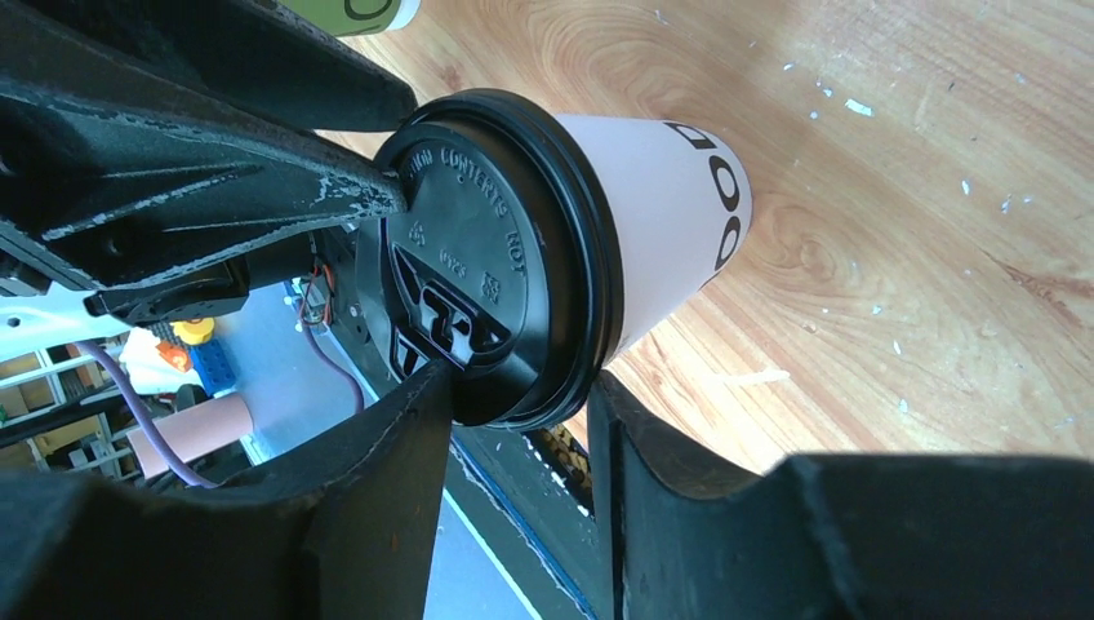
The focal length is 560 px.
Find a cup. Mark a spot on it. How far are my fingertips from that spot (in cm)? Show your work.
Where the fingertips would meet: at (519, 374), depth ≈ 14.9 cm
Cup: at (576, 220), depth ≈ 11.8 cm
Ahead = object depth − fingertip depth = 11.8 − 14.9 = -3.1 cm
Right of the fingertips ≈ 1.3 cm
Down from the fingertips ≈ -3.6 cm
Distance = √(ahead² + right² + down²) = √((-3.1)² + 1.3² + (-3.6)²) = 4.9 cm
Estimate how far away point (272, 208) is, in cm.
14.2
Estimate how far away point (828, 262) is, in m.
0.19
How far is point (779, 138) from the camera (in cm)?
18.9
